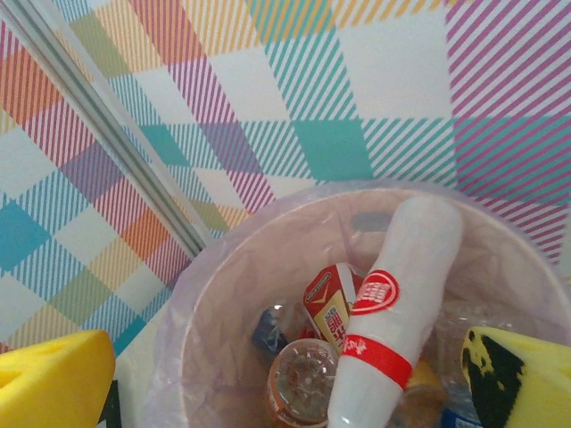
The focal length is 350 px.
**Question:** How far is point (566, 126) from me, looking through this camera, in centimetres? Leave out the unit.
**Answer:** 25.2

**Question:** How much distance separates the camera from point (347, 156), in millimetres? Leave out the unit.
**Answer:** 395

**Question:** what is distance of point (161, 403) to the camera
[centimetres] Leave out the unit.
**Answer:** 23.5

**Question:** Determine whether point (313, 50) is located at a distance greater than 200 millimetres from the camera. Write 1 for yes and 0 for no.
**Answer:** 1

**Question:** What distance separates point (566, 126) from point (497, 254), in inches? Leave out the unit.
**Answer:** 4.1

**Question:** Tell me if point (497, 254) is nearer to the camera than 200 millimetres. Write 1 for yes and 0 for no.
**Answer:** 0

